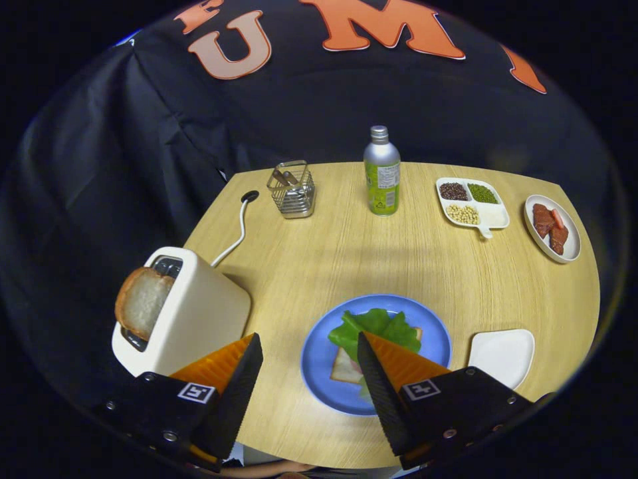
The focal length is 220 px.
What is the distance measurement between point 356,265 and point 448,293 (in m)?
0.168

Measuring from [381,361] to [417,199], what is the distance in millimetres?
432

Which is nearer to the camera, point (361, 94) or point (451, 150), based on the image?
point (361, 94)

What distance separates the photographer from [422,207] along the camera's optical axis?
0.426 m

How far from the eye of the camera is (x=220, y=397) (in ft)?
0.195

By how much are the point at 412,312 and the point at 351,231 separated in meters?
0.216

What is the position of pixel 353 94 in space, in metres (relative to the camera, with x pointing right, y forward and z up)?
(0.100, 0.463, 0.456)

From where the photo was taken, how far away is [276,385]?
25.4 centimetres

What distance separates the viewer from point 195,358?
0.208 meters

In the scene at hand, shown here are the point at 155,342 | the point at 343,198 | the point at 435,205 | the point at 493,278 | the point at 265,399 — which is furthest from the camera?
the point at 343,198

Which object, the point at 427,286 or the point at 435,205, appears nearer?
the point at 427,286

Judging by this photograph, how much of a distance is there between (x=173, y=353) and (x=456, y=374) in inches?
10.53

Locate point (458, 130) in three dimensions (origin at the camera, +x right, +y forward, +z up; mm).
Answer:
(389, 439, 350)

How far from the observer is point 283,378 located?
260mm

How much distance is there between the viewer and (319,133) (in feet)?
2.083

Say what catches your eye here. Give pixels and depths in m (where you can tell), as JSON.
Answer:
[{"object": "white tray", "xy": [503, 356]}, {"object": "blue plate", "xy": [321, 349], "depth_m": 0.272}, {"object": "green bottle", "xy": [381, 173], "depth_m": 0.339}, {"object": "wire basket", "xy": [292, 189]}, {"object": "white toaster", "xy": [197, 317], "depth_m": 0.224}, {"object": "wooden table", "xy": [304, 259], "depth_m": 0.405}]

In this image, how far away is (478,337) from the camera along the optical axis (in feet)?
0.736

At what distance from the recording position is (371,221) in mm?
431
